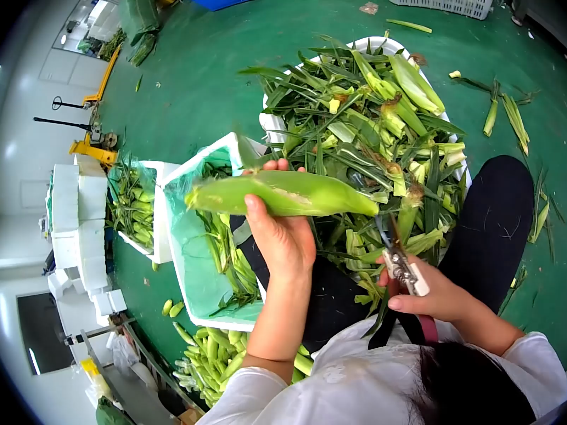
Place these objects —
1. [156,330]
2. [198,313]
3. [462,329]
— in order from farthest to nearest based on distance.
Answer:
[156,330] > [198,313] > [462,329]

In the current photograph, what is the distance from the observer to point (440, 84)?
0.551 metres

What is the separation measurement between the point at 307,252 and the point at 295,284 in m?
0.046

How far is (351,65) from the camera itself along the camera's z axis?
0.452 m

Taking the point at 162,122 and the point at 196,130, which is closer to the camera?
the point at 196,130

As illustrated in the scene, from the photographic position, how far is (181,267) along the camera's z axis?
31.22 inches

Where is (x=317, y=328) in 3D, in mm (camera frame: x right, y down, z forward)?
(67, 241, 400)

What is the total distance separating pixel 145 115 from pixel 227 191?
1.948 metres

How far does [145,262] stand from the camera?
157.3cm

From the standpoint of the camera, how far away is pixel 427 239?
369 mm

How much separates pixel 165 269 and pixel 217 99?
126.2cm

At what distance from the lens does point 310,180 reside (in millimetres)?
253

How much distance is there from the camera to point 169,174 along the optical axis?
2.572ft

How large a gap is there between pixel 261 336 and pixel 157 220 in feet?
2.452

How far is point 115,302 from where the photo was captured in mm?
1979

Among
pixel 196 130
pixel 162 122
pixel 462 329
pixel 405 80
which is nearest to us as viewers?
pixel 462 329

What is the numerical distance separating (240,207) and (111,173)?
132.7 cm

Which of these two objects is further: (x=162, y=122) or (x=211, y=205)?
(x=162, y=122)

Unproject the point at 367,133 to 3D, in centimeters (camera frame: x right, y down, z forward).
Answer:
(17.9, -17.0, 41.8)

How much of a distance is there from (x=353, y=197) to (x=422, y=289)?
14.9cm

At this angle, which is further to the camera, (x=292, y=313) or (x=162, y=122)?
(x=162, y=122)

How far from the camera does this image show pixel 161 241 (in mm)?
851

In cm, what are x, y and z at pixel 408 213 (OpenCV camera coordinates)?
(23.9, 0.3, 37.0)
